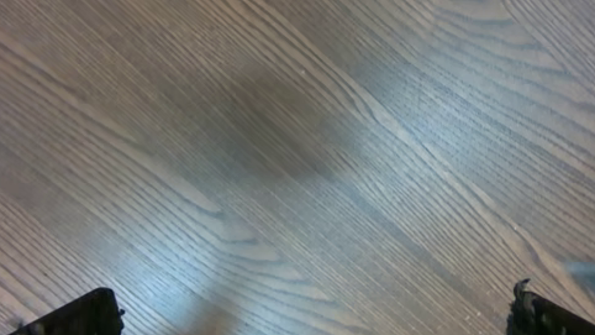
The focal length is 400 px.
Q1. How far are the point at <172, 46> and the point at <157, 111> from each other (m)?
A1. 0.057

Q2. If I drew a straight line from the point at <395, 156> to the point at <543, 212>, how long would it be (m)?
A2. 0.142

Q3. Using depth, how far is the point at <511, 219> from the point at <504, 106> (m)?
A3. 0.100

Q4. Say the depth of the point at <504, 106>. (in m)
A4. 0.330

Q5. does the camera sit more than 0.6 meters from the point at <511, 219>
A5. no

Q6. Compute the depth of the point at <573, 134> in camera coordinates. (in m)
A6. 0.330

